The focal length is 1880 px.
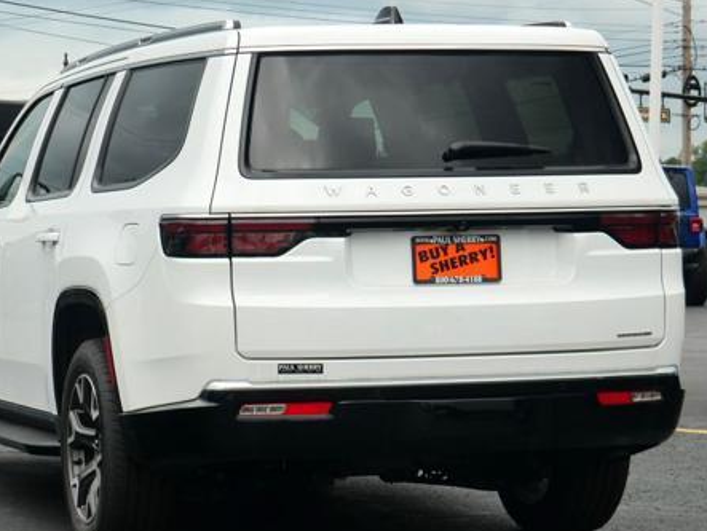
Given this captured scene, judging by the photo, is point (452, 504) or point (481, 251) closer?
point (481, 251)

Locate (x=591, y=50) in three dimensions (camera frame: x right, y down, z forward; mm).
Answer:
(851, -771, 6764)

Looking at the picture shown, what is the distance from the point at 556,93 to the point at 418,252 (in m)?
0.86

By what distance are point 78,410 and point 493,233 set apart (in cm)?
178

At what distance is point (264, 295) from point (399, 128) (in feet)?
2.59

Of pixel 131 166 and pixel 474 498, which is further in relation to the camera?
pixel 474 498

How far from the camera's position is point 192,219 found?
20.3 ft

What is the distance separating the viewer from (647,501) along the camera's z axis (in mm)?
8370

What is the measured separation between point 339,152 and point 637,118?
3.73 ft

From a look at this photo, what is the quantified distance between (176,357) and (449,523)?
6.44 ft

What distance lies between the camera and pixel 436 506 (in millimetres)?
8227

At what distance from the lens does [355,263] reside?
6.24 m

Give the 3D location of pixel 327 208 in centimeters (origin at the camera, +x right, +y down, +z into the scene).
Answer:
(-8, -19, 619)

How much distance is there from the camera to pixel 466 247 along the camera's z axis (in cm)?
633

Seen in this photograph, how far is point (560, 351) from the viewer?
638 centimetres

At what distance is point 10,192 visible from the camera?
8323 mm

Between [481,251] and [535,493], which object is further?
[535,493]

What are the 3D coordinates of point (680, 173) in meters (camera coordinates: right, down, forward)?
(4.68, -1.32, 27.05)

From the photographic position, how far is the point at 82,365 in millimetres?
6892

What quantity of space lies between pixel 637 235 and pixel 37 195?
2.65m

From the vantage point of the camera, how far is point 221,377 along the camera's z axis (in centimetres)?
615
